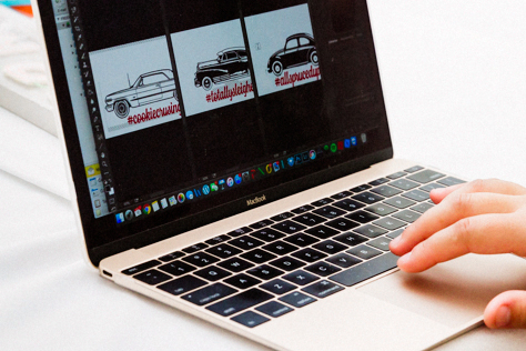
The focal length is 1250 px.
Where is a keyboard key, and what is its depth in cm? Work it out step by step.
Position in the image: (366, 270)
Endpoints: (332, 280), (398, 257)
Size in the image = √((398 - 332)² + (280 - 257)²) = 70 px
True size ≈ 3.6 cm
Distance = focal length × true size / size in the image = 1250 × 3.6 / 70 = 64.3 cm
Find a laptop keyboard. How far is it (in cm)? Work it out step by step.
Position in the image: (296, 252)
Endpoints: (143, 282), (459, 182)
Size in the image = √((459 - 143)² + (282 - 182)²) = 331 px
True size ≈ 17.1 cm
Distance = focal length × true size / size in the image = 1250 × 17.1 / 331 = 64.6 cm
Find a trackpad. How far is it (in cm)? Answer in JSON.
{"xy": [458, 287], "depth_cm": 62.3}
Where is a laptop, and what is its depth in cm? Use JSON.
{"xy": [244, 128], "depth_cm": 70.8}
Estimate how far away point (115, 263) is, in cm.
63.9
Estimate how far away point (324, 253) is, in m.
0.645
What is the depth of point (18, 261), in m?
0.667
